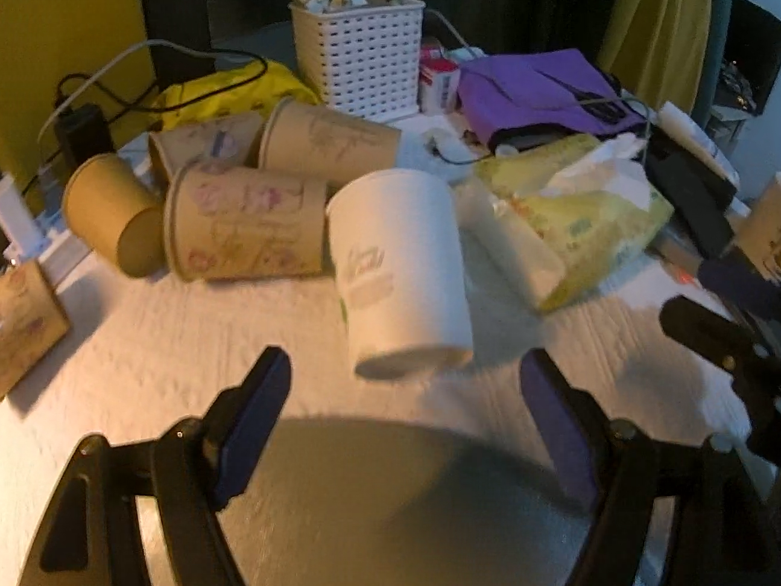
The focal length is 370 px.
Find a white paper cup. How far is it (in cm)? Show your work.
Pixel: (392, 226)
Opposite edges: (336, 283), (462, 264)
Size in pixels = √((462 − 336)² + (283 − 264)²) = 127 px
Actual size ≈ 5.6 cm
Depth = focal length × actual size / size in pixels = 370 × 5.6 / 127 = 16.3 cm
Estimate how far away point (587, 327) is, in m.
0.197
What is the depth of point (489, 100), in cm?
31.7
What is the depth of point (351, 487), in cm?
13.7
